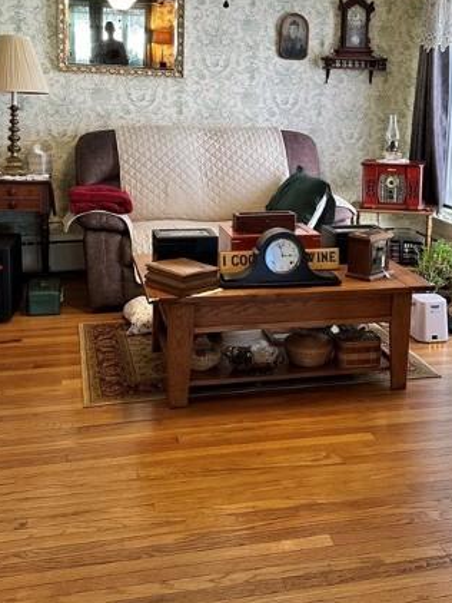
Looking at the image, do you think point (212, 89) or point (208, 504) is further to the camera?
point (212, 89)

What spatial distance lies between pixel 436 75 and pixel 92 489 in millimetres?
4015

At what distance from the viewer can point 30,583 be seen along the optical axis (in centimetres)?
233

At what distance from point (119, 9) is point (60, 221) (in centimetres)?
159

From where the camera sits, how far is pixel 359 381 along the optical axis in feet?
12.3

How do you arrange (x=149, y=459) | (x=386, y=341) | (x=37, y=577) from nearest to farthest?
(x=37, y=577) < (x=149, y=459) < (x=386, y=341)

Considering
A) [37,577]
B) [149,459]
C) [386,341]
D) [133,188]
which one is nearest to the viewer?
[37,577]

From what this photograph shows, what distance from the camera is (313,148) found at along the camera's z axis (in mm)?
5654

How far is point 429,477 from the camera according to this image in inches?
113

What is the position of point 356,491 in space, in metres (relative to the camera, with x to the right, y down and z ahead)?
(0.48, 0.68, 2.77)

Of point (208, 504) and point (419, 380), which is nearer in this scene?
point (208, 504)

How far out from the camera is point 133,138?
17.5 feet

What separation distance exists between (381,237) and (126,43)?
2798mm

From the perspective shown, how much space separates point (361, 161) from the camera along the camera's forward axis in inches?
235

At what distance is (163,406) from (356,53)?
348 centimetres

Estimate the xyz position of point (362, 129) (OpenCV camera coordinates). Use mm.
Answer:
(1101, -1384, 5890)

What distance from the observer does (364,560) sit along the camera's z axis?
7.85 feet

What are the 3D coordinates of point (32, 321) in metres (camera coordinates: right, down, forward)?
(-1.16, 0.11, 4.69)

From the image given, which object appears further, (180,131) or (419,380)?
(180,131)

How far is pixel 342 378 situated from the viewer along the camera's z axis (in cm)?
377

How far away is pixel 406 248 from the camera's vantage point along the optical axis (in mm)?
5480

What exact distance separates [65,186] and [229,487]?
3343 mm

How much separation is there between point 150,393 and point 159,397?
6 cm
